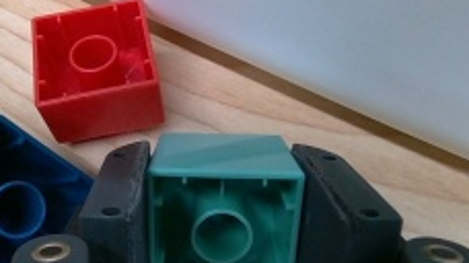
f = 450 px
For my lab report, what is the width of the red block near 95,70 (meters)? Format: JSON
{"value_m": 0.031}

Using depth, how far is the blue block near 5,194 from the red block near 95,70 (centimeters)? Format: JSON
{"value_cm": 3.8}

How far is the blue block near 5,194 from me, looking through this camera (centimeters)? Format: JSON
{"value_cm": 10.3}

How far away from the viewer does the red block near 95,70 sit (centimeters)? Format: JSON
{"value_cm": 11.6}

